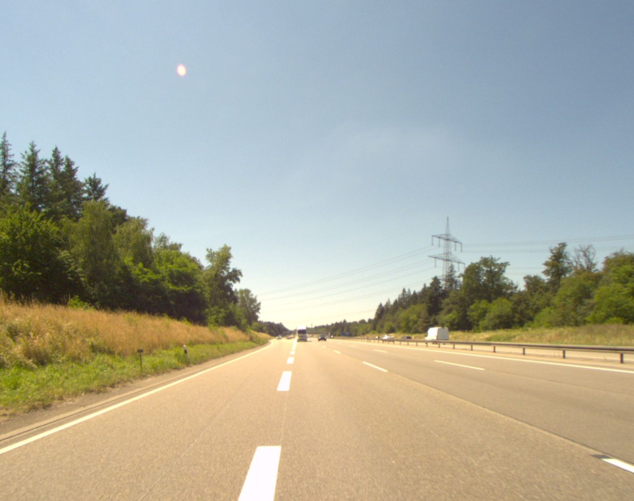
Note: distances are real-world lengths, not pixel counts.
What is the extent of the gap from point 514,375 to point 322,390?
23.7 ft

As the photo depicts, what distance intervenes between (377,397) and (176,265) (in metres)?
43.0

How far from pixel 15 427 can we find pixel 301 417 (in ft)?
17.9

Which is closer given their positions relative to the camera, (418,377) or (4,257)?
(418,377)

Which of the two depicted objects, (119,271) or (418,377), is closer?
(418,377)

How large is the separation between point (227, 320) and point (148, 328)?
47.8m

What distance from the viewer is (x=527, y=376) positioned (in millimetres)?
14167

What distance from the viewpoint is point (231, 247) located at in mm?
77328

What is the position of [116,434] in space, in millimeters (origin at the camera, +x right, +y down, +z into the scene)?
(-3491, 3124, 6548)

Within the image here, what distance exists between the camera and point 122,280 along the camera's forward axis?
43.1 meters

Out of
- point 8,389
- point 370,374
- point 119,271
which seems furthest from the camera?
point 119,271

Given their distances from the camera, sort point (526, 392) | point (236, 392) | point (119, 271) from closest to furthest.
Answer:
point (526, 392), point (236, 392), point (119, 271)

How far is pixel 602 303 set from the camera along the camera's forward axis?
80.2 m

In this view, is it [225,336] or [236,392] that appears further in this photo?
[225,336]

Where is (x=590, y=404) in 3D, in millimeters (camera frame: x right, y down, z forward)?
(5611, 3207, 8769)

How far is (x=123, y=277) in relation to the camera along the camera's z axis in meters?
42.1

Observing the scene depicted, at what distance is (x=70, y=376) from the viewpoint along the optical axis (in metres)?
11.6

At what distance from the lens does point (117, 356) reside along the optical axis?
16373 mm

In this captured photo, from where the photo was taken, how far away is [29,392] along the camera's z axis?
8.91m

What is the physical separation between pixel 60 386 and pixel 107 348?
21.2 feet

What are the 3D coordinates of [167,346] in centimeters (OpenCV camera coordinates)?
(-883, 555, 2342)

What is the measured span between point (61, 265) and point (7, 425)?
34674 mm

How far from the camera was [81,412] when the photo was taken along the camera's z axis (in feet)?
28.2
